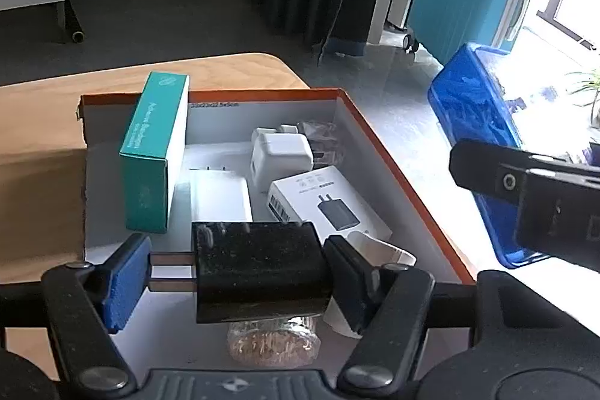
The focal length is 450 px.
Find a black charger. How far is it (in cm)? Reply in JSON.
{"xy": [259, 270], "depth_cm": 12.8}
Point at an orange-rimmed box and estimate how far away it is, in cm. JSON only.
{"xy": [401, 184], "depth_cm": 30.9}
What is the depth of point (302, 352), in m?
0.205
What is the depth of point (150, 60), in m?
1.224
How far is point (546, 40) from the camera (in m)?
2.042
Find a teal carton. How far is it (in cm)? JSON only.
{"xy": [154, 153], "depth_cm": 25.3}
